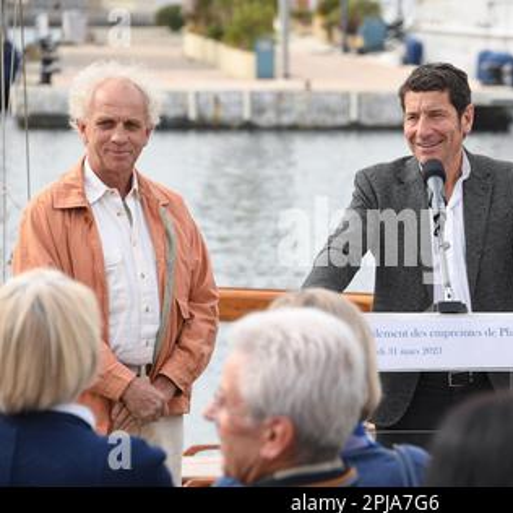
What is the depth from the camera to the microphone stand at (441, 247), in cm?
764.1
